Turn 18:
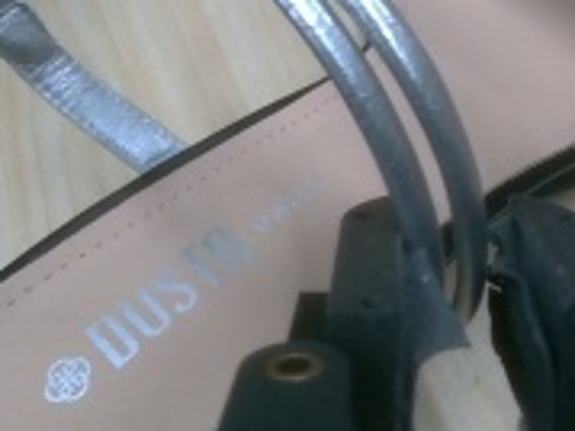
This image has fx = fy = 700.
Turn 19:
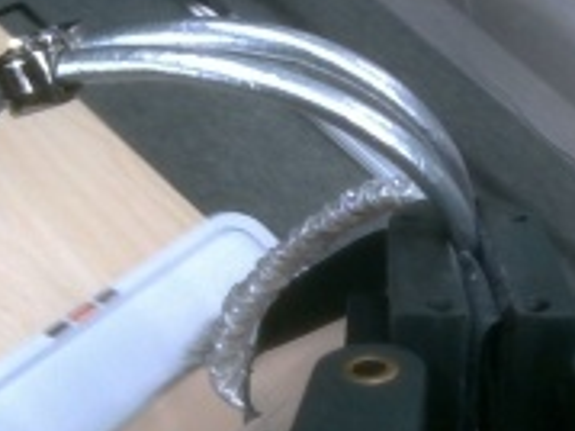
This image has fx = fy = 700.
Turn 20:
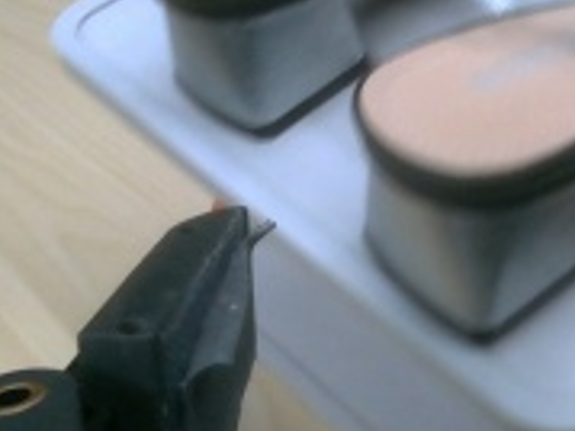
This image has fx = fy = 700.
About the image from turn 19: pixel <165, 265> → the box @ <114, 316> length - 0.04 m.
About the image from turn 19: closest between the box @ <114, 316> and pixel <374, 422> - Pixel <374, 422>.
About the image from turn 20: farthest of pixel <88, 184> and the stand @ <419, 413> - Pixel <88, 184>.
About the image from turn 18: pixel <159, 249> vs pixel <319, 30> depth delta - 0.05 m.
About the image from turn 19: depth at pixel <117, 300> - 0.34 m.
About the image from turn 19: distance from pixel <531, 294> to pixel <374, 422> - 0.03 m.
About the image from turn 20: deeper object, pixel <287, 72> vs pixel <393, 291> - Pixel <287, 72>.
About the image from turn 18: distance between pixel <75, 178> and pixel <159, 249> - 0.07 m.
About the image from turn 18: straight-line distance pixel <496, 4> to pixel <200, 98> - 0.08 m.
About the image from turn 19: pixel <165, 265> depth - 0.36 m.
